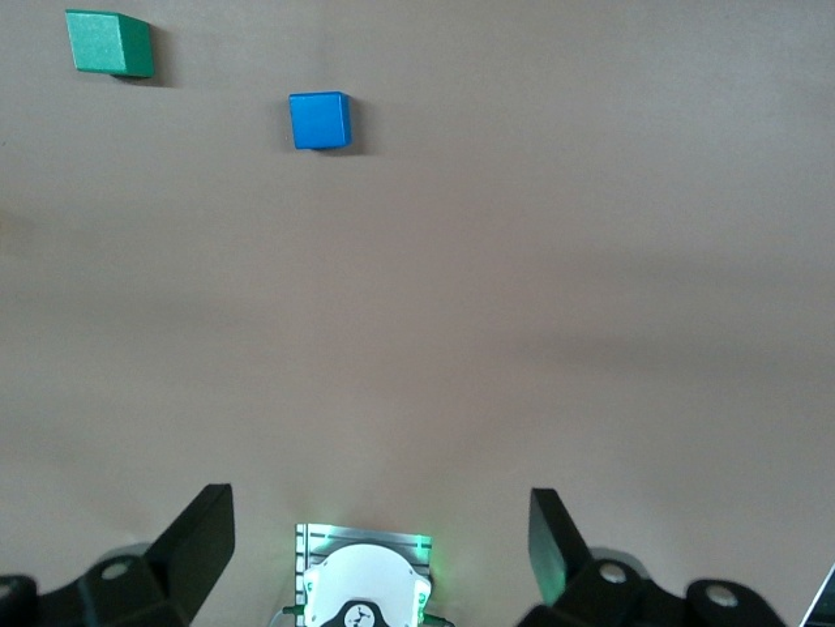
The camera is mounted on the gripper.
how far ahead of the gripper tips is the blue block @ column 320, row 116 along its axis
0.340 m
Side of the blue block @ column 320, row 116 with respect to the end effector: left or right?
left
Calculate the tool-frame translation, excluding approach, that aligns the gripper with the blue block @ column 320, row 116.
0.081 m left, 0.210 m up
